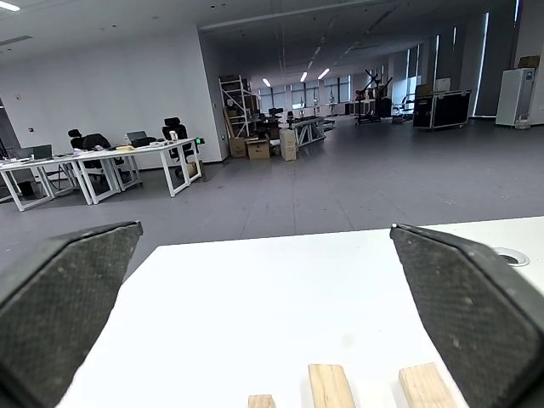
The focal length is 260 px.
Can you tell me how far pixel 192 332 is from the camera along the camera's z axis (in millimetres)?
378

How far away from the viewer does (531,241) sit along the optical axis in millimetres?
460

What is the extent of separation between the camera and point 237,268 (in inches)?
20.16

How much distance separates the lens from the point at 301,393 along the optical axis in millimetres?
272

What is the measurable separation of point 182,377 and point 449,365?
0.327 m

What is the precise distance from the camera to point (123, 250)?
89mm

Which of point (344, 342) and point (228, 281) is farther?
point (228, 281)

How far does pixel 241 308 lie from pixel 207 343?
72 mm

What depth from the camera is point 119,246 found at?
0.283 feet

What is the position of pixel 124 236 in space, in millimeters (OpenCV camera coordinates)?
(-51, 7, 89)

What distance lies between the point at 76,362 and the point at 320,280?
15.88 inches

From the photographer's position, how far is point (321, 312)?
1.240 feet

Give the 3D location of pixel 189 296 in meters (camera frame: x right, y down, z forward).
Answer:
(-0.144, 0.138, 0.453)

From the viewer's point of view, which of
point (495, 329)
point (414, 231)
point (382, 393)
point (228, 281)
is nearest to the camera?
point (495, 329)

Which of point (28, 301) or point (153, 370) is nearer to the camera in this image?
point (28, 301)

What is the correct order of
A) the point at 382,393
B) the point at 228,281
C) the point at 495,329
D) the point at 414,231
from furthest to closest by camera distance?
the point at 228,281, the point at 382,393, the point at 414,231, the point at 495,329

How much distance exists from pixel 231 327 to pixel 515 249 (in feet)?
1.651

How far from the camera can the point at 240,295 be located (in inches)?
17.24

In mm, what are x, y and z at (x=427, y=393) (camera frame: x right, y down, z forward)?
(144, 163, 238)

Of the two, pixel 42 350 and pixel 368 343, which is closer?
pixel 42 350

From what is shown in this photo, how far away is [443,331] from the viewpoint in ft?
0.228

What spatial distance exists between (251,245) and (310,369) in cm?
33.7

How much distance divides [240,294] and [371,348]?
0.219 m
